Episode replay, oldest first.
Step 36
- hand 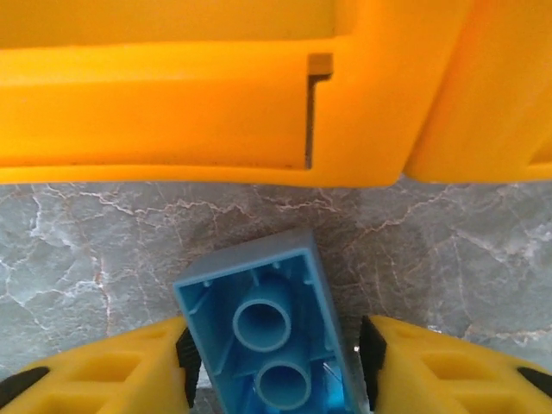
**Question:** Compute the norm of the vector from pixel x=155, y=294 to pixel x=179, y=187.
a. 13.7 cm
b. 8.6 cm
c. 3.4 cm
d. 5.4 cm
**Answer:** c

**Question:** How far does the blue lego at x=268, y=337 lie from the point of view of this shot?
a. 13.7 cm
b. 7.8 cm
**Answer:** b

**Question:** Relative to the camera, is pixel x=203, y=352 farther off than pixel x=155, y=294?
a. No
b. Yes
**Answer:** a

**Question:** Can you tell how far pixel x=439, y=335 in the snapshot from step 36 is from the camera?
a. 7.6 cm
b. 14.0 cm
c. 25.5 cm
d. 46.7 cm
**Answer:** a

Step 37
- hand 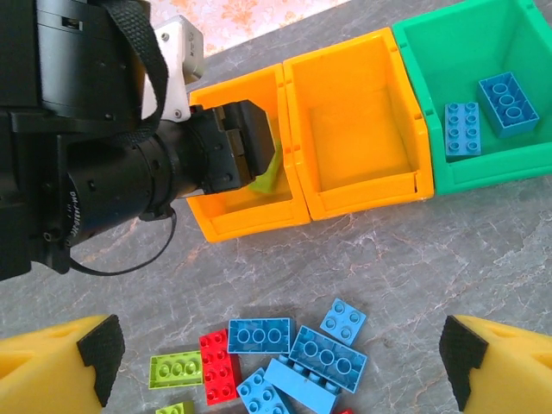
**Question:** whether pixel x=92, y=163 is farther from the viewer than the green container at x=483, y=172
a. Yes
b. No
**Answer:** b

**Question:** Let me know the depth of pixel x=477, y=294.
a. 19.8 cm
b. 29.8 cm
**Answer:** b

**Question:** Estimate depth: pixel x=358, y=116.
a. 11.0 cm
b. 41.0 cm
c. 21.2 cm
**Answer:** b

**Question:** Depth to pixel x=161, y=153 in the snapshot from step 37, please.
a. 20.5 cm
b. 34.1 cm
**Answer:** a

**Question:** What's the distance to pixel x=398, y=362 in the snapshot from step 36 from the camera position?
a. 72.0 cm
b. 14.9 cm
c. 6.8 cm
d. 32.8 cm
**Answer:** c

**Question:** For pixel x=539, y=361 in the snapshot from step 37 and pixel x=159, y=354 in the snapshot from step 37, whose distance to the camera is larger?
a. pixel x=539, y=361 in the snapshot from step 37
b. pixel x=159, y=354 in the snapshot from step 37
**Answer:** b

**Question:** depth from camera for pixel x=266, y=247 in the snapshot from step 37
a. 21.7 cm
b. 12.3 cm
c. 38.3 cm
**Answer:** c

